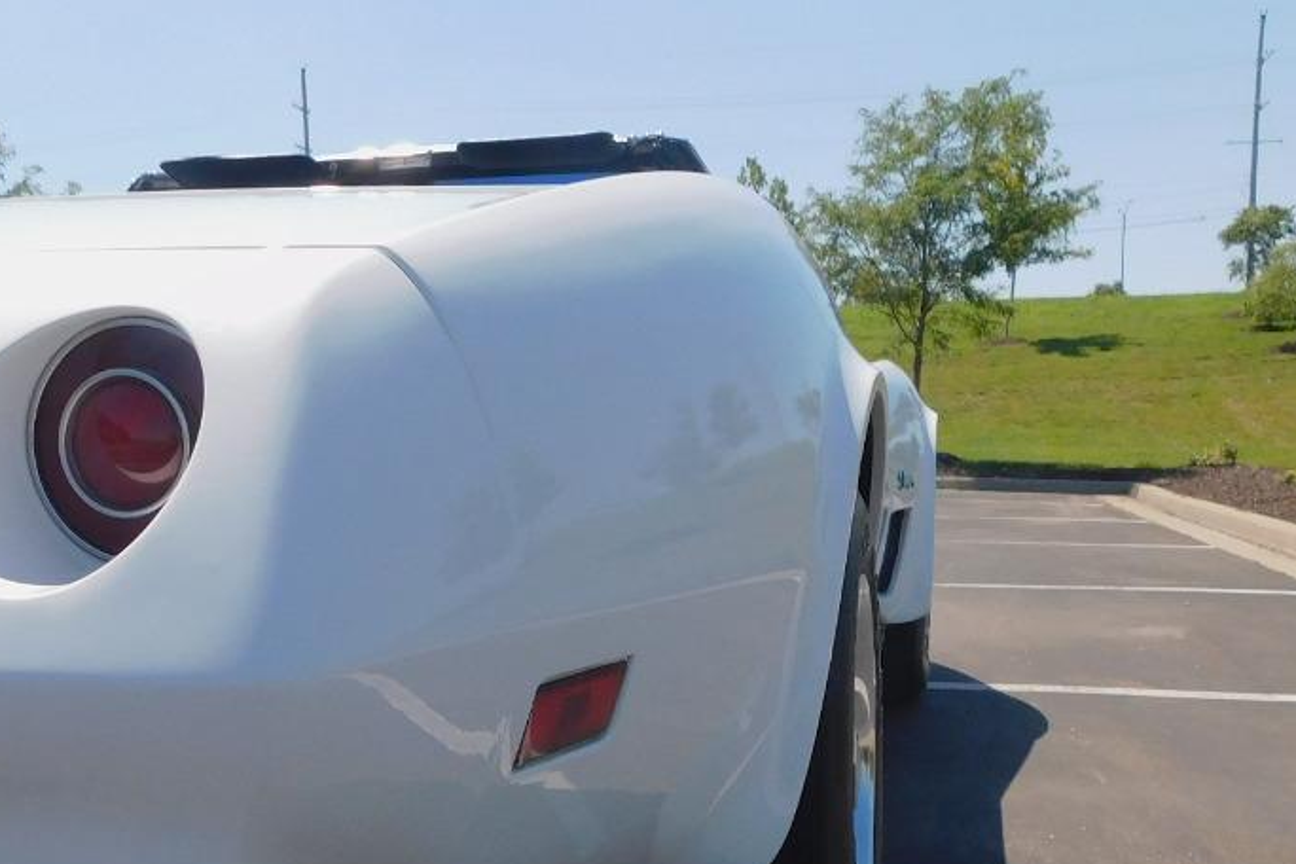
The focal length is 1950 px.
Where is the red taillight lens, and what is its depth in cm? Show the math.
Location: (116, 431)
Endpoints: (84, 542), (146, 323)
Apparent size = √((146 − 84)² + (542 − 323)²) = 228 px
Real size ≈ 14.6 cm
Depth = focal length × real size / apparent size = 1950 × 14.6 / 228 = 124.9 cm
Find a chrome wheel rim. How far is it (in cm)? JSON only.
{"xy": [863, 760], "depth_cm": 206.1}
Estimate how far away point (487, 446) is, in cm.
124.6
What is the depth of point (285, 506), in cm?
116.9
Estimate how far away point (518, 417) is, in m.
1.270
